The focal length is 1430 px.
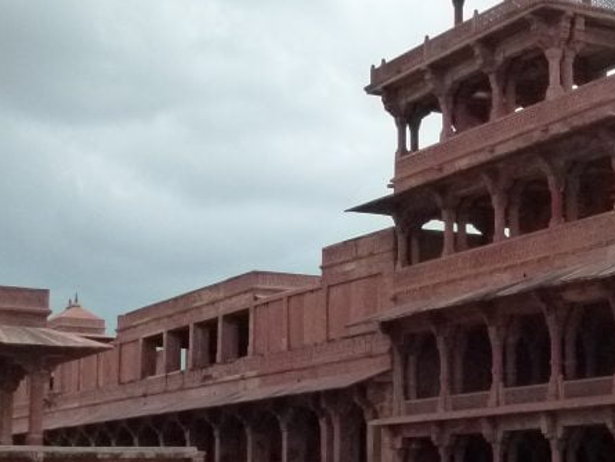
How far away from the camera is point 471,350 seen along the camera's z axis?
41.8m

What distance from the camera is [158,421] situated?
191 feet

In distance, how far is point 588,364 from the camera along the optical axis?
37165mm

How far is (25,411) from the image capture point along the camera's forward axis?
72.0 metres

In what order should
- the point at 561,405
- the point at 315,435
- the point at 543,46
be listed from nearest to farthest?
the point at 561,405 → the point at 543,46 → the point at 315,435

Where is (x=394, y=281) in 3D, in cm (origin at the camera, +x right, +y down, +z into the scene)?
(269, 156, 4397)

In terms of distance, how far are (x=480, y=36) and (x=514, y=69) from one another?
5.84 feet

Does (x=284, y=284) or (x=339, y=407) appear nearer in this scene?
(x=339, y=407)

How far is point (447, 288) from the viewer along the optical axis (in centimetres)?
4104

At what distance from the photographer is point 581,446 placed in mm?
37904

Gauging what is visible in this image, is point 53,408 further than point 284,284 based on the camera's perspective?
Yes

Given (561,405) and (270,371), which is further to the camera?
(270,371)

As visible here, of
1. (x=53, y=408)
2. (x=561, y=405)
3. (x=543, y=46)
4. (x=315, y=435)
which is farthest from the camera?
(x=53, y=408)

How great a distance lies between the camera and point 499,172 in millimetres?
40103

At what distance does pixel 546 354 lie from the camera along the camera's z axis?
1577 inches

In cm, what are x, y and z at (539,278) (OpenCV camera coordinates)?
(566, 116, 3450)

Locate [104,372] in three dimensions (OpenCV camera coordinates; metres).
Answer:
(-9.80, 6.86, 69.66)

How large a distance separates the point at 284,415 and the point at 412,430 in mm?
9128

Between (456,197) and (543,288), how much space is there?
30.4 ft

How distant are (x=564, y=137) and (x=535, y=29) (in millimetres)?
5086

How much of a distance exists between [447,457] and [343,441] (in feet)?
23.8

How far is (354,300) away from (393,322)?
593 cm

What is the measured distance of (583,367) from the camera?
38.2 meters
